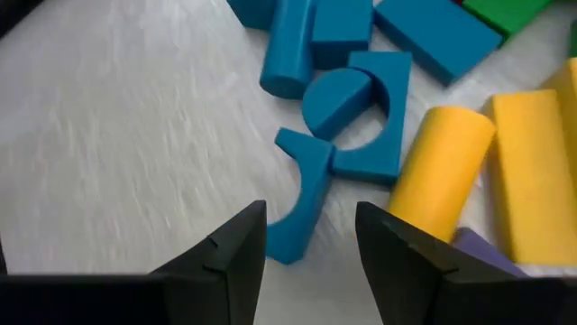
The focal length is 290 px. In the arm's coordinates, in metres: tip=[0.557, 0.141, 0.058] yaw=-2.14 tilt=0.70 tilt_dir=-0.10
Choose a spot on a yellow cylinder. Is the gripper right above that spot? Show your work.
Yellow cylinder: at (440, 171)
Spot straight below the gripper: (341, 219)
Gap right in the image ≈ 0.046 m
Gap up in the image ≈ 0.017 m
Image right, in the arm's axes = (cos(yaw), sin(yaw)) = (cos(-2.14), sin(-2.14)) = (-0.539, -0.842)
Image up, in the arm's axes = (-sin(yaw), cos(yaw)) = (0.842, -0.539)
Move = gap right * image right + gap up * image up = 0.046 * (-0.539, -0.842) + 0.017 * (0.842, -0.539) = (-0.010, -0.048) m
Target = tip + move = (0.557, 0.141) + (-0.010, -0.048) = (0.547, 0.093) m
Distance to move = sqrt((-0.010)^2 + (-0.048)^2) = 0.049 m
Lined up (within 0.02 m)? 0.049 >= 0.02, so no
